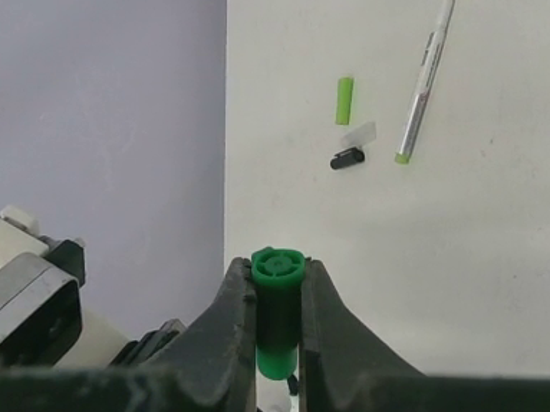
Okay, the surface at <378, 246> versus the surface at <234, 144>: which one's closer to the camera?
surface at <378, 246>
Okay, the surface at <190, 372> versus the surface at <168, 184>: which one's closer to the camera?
surface at <190, 372>
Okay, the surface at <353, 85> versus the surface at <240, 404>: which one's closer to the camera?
surface at <240, 404>
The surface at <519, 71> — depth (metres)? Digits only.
0.336
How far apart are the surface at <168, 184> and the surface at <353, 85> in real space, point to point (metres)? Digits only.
0.413
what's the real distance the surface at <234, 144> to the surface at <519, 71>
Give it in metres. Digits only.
0.476
